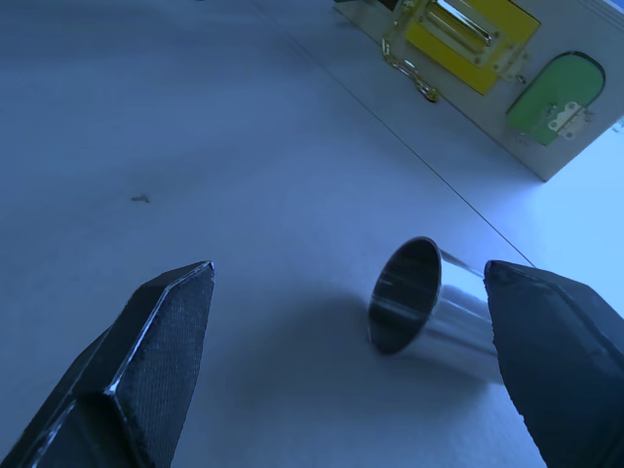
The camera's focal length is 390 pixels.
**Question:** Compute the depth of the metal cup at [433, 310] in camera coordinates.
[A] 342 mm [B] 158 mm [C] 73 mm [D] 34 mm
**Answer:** B

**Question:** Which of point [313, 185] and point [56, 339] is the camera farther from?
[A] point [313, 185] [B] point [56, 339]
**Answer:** A

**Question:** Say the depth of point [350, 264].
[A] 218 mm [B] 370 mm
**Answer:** A

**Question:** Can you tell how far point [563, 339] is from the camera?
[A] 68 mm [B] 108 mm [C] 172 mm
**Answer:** A

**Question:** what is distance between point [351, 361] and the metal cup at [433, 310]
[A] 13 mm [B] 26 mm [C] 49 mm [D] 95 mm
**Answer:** C

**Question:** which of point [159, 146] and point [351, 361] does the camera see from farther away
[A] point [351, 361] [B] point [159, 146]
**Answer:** B

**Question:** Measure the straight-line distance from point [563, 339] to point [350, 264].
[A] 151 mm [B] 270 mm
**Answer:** A

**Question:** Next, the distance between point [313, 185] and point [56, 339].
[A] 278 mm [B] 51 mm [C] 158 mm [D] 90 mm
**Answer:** C

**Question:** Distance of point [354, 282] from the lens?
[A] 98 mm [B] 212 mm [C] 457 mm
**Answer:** B

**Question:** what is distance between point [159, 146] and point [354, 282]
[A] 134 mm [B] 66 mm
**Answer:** A

